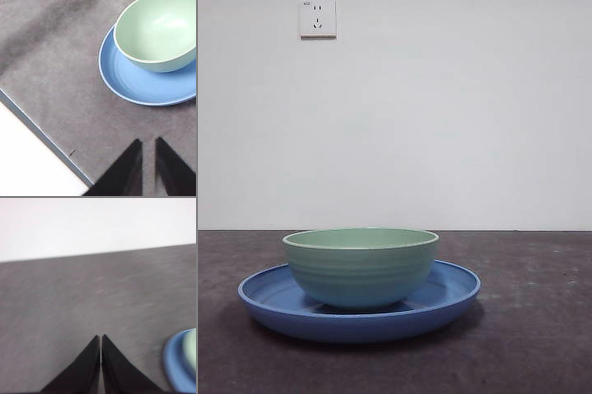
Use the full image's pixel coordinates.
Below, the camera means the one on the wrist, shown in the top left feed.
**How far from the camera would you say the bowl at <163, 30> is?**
46.2 cm.

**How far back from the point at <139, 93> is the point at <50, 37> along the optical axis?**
14.9 cm.

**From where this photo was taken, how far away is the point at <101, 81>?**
47.7 cm.

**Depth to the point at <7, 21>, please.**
64.6 cm.

